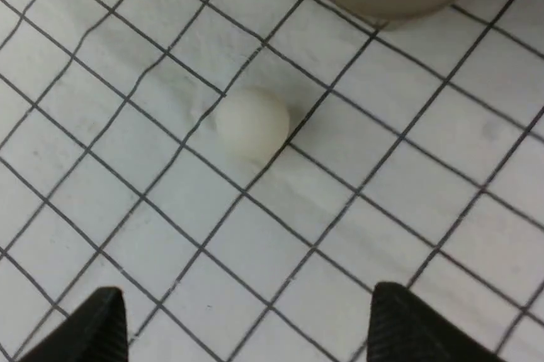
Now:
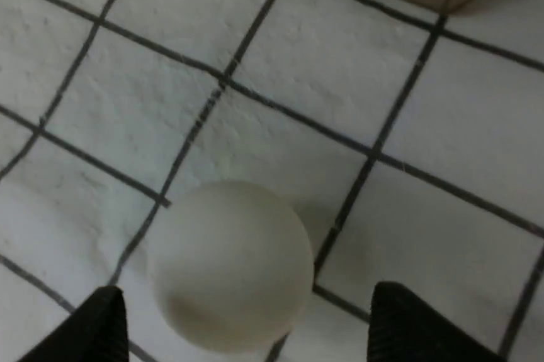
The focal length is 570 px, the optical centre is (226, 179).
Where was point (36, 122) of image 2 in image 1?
[165, 48]
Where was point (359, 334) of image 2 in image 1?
[305, 166]
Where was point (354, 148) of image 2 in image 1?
[321, 85]
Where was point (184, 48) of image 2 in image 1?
[247, 23]
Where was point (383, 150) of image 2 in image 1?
[334, 88]
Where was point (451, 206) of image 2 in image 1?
[358, 117]
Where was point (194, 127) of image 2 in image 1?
[245, 63]
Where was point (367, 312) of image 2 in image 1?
[310, 158]
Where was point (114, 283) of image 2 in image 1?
[195, 129]
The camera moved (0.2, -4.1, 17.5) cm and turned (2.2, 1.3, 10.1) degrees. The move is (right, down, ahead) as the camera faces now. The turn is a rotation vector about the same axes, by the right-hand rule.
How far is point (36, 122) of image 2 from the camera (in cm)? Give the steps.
In image 1: (165, 48)
Lens distortion: small
With the camera's turn undone = (165, 48) rotated by (-2.2, -1.3, -10.1) degrees = (132, 84)
Disparity in x = 132 - 36 = 96 px
Pixels from centre = 132 - 226 = -94 px
Depth = (focal length * move right - pixels from centre * move ahead) / disparity = (570 * 0.2 - (-94) * 17.5) / 96 = (114 - (-1645)) / 96 = 1759 / 96 = 18.3 cm
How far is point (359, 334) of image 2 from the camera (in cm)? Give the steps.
In image 1: (305, 166)
Lens distortion: small
With the camera's turn undone = (305, 166) rotated by (-2.2, -1.3, -10.1) degrees = (290, 175)
Disparity in y = 175 - 334 = -159 px
Pixels from centre = 175 - 179 = -4 px
Depth = (focal length * move down - pixels from centre * move ahead) / disparity = (570 * (-4.1) - (-4) * 17.5) / (-159) = (-2337 - (-70)) / (-159) = -2267 / (-159) = 14.3 cm
